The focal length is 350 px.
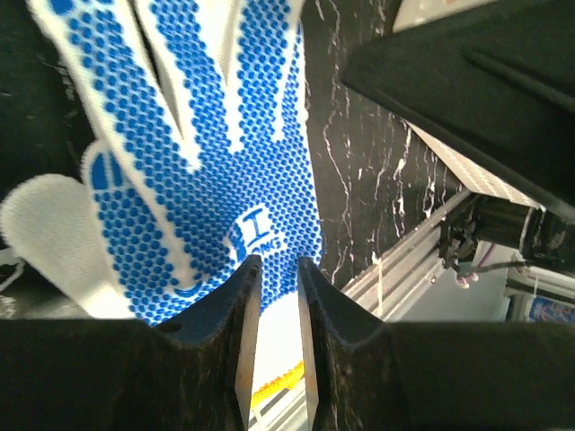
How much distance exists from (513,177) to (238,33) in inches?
4.65

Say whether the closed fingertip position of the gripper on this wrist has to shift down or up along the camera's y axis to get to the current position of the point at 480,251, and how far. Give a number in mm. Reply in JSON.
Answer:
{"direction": "down", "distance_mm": 32}

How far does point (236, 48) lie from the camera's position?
0.149 meters

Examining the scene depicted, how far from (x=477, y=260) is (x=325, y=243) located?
1.231ft

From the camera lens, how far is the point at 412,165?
32.3 cm

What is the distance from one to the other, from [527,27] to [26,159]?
0.527 ft

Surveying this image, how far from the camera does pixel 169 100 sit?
0.137m

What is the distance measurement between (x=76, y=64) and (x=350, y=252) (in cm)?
22.4

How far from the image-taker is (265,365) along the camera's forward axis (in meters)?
0.193

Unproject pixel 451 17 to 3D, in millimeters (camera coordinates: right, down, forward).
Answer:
(49, -57, 99)

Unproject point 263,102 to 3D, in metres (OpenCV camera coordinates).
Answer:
(-0.008, -0.054, 0.163)

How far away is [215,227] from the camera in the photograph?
0.506ft

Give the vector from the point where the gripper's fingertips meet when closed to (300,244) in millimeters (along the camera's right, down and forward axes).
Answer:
(12, -3, 58)

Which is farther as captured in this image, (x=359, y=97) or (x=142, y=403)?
(x=359, y=97)

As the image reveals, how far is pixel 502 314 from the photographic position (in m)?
0.793

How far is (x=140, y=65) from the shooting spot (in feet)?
0.403

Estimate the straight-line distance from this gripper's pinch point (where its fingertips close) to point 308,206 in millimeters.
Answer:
62

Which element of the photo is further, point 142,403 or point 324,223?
point 324,223

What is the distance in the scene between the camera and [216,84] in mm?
147

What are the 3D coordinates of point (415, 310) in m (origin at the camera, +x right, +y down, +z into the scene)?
(0.159, 0.108, 0.414)

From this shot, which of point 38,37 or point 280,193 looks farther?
point 280,193

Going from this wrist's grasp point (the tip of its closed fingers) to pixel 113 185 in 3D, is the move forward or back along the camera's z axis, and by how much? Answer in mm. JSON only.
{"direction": "back", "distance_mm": 21}

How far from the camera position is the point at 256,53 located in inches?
5.94

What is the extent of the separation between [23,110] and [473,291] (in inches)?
24.78

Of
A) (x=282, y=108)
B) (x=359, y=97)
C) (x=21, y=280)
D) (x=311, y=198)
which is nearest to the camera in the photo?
(x=21, y=280)

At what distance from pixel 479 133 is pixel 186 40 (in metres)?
0.111

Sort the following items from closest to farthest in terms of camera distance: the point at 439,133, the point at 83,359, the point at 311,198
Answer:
1. the point at 83,359
2. the point at 439,133
3. the point at 311,198
